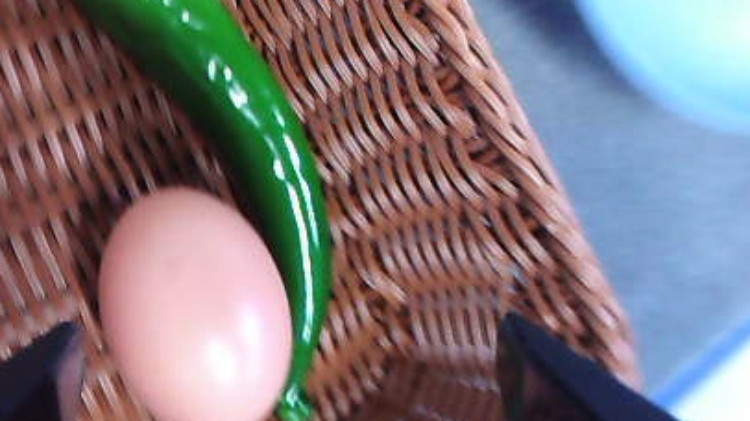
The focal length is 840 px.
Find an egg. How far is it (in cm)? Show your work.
Pixel: (194, 312)
Edges: (109, 348), (280, 280)
Span in the image = sqrt((280 - 109)**2 + (348 - 280)**2) = 184 px
Actual span ~ 4.3 cm
Depth = focal length * actual span / span in the image = 840 * 4.3 / 184 = 19.6 cm
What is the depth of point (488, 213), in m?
0.230
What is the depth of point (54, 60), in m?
0.227
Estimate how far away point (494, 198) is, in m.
0.228
